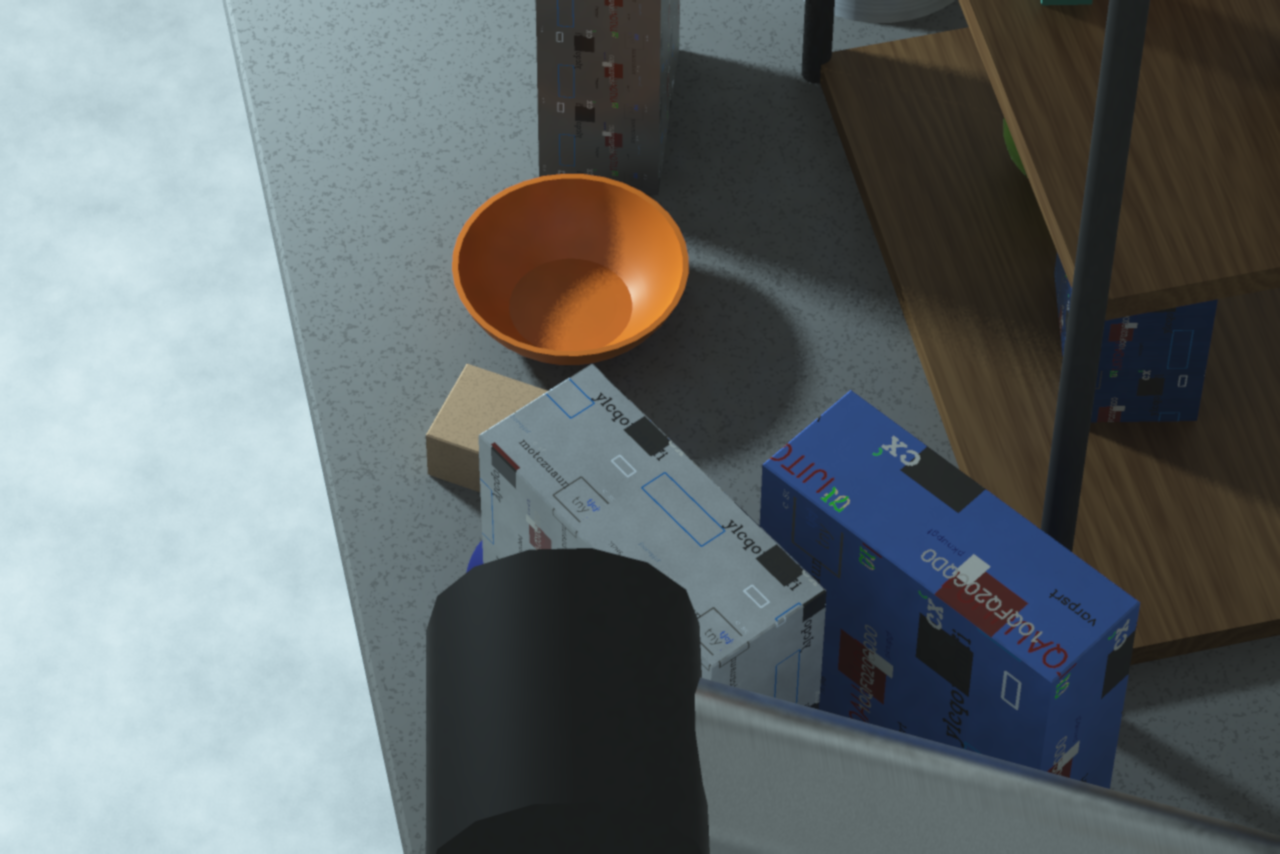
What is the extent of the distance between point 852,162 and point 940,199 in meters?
0.053

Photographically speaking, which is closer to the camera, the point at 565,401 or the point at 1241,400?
the point at 565,401

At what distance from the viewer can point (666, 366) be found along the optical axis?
2.184m

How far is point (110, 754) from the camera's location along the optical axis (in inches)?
112.38

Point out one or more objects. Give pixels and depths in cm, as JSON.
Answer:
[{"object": "bowl", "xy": [570, 268], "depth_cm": 221.7}]

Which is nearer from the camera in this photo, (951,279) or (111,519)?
(951,279)

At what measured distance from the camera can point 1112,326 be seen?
6.847 feet

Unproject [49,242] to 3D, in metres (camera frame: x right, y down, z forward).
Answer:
(-0.416, -0.130, 3.118)

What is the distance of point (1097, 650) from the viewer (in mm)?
1835

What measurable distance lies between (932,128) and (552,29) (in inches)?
8.70

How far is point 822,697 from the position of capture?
1.972m

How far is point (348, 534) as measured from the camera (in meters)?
2.120

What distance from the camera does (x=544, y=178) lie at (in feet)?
7.249

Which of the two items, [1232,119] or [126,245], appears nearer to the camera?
[1232,119]

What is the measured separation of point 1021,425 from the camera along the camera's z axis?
7.038 feet

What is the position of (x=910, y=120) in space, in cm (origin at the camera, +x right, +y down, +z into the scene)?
(13.9, -15.7, 226.5)

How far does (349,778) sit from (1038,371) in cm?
81.9

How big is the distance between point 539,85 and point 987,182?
0.770ft
